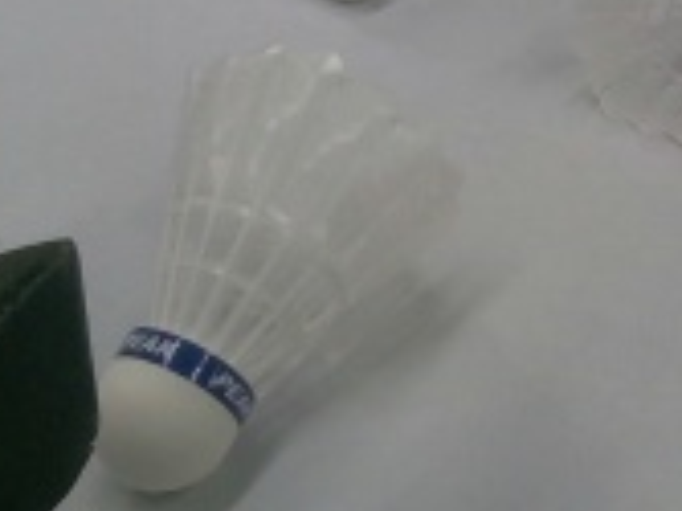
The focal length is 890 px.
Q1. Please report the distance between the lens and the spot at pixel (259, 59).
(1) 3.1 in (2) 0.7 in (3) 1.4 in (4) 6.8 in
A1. 4

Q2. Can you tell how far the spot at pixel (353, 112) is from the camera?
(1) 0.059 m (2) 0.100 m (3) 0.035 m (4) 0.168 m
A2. 4

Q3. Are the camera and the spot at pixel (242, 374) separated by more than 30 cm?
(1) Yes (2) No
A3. 2

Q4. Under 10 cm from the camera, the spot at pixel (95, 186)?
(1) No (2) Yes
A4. 1

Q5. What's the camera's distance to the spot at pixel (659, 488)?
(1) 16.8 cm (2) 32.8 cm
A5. 1

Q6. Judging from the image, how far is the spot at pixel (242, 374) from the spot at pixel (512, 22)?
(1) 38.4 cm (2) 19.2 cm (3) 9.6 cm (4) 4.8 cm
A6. 2

